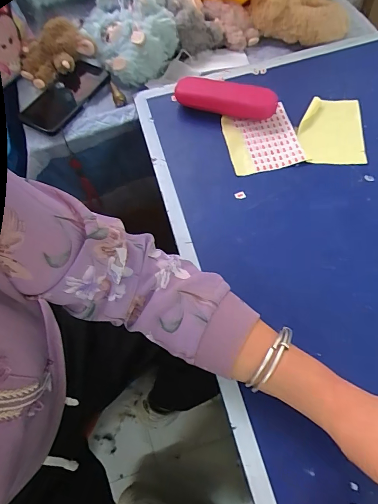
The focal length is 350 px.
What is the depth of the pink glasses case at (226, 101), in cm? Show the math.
Opposite edges: (174, 90), (277, 106)
Physical size ~ 15.7 cm
Apparent size = sqrt((277 - 174)**2 + (106 - 90)**2) = 104 px
Depth = focal length * physical size / apparent size = 350 * 15.7 / 104 = 52.8 cm
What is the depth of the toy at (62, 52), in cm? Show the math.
Opposite edges: (24, 77), (76, 25)
Physical size ~ 12.6 cm
Apparent size = sqrt((76 - 24)**2 + (77 - 25)**2) = 74 px
Depth = focal length * physical size / apparent size = 350 * 12.6 / 74 = 59.6 cm
